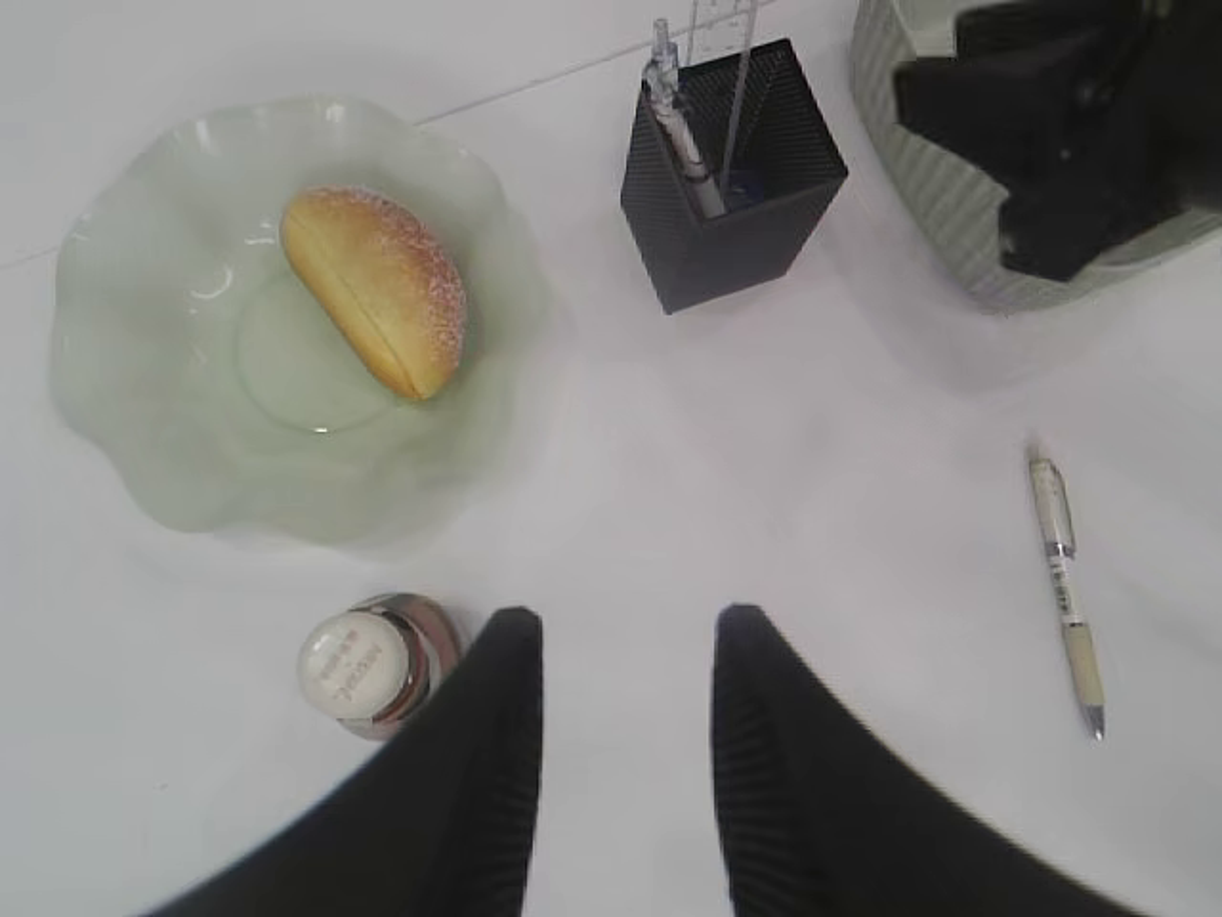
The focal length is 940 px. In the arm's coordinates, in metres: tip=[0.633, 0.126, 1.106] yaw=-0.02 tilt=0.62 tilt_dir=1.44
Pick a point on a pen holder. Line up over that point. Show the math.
Pen holder: at (787, 167)
Going straight down, the gripper lands at: (562, 670)
Offset right in the image ≈ 0.102 m
Offset up in the image ≈ 0.238 m
Image right, in the arm's axes = (cos(yaw), sin(yaw)) = (cos(-0.02), sin(-0.02)) = (1.000, -0.020)
Image up, in the arm's axes = (-sin(yaw), cos(yaw)) = (0.020, 1.000)
Move = offset right × image right + offset up × image up = 0.102 × (1.000, -0.020) + 0.238 × (0.020, 1.000) = (0.107, 0.236) m
New position = tip + move = (0.633, 0.126) + (0.107, 0.236) = (0.740, 0.362) m
Distance to move = √(0.107² + 0.236²) = 0.259 m
Lined up before the move (within 0.02 m)? 0.259 ≥ 0.02, so no
